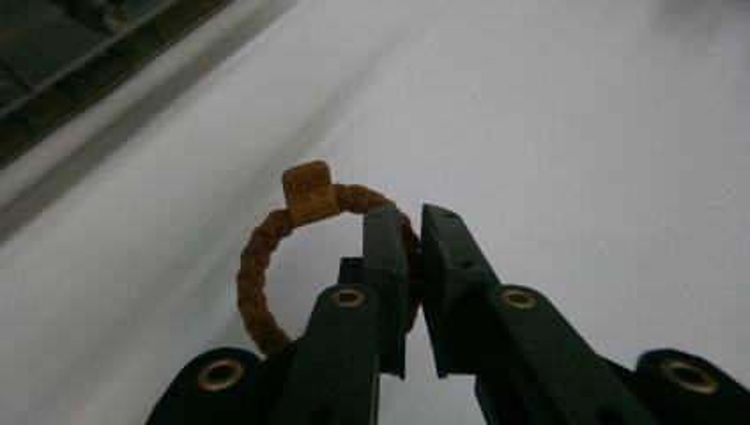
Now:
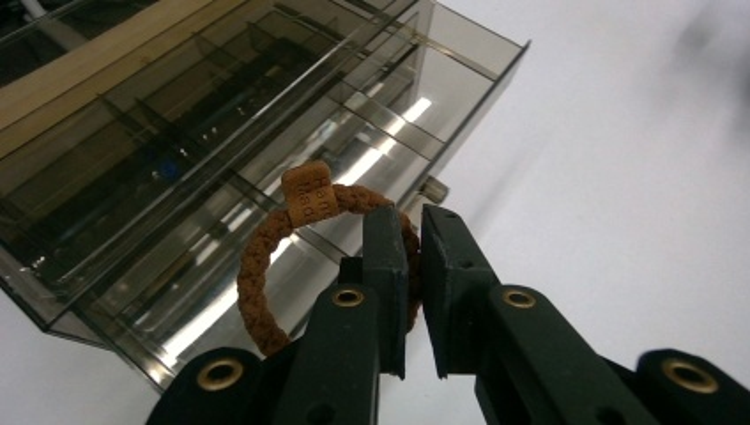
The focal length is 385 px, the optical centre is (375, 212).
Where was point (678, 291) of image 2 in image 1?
[589, 182]
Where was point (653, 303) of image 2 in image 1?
[558, 196]
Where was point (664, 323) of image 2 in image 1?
[570, 218]
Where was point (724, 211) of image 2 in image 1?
[646, 95]
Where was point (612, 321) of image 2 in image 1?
[506, 218]
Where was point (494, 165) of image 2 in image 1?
[369, 39]
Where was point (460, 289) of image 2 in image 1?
on the gripper
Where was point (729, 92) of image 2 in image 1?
out of view
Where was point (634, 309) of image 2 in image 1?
[534, 203]
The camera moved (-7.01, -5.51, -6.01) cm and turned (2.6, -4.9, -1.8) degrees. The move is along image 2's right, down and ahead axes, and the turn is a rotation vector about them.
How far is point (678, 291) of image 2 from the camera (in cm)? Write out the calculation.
Same point in image 1: (589, 182)
Lens distortion: small
Without the rotation = (589, 182) rotated by (-2.6, 4.9, 1.8) degrees = (634, 206)
Parallax in y = 206 − 291 = -85 px
Pixels from centre = 206 − 212 = -6 px
Depth = (focal length × move down − pixels from centre × move ahead) / parallax = (385 × (-5.51) − (-6) × (-6.01)) / (-85) = (-2121.35 − 36.06) / (-85) = -2157.41 / (-85) = 25.4 cm
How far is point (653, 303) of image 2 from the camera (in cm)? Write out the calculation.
Same point in image 1: (558, 196)
Lens distortion: small
Without the rotation = (558, 196) rotated by (-2.6, 4.9, 1.8) degrees = (600, 220)
Parallax in y = 220 − 303 = -83 px
Pixels from centre = 220 − 212 = 8 px
Depth = (focal length × move down − pixels from centre × move ahead) / parallax = (385 × (-5.51) − 8 × (-6.01)) / (-83) = (-2121.35 − (-48.08)) / (-83) = -2073.27 / (-83) = 25.0 cm
